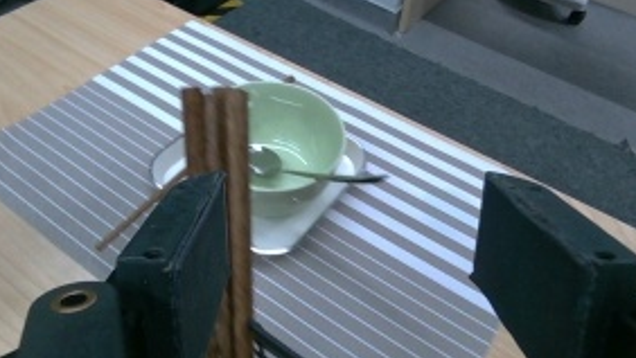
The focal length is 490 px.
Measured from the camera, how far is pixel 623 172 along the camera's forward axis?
130.4 centimetres

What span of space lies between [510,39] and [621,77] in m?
0.363

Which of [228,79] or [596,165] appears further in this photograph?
[596,165]

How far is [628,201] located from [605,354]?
1.385 metres

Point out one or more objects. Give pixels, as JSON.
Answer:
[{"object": "chopsticks", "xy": [222, 165]}]

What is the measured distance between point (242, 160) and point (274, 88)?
0.748 feet

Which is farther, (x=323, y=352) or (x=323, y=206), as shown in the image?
(x=323, y=206)

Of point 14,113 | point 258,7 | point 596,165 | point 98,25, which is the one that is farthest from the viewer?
point 258,7

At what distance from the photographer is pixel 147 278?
67 mm

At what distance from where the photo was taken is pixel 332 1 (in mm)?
1709

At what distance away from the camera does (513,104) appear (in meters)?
1.444

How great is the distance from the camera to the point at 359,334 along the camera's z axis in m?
0.353

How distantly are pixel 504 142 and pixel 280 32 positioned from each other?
0.774 meters

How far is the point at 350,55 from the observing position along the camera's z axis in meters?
1.539

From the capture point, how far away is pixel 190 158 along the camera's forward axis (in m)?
0.195

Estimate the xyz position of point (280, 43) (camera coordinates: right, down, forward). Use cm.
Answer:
(-11.8, -42.8, 154.4)

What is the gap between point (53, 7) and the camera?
0.587 m

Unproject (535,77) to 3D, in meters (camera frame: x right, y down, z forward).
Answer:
(0.681, -0.319, 1.538)
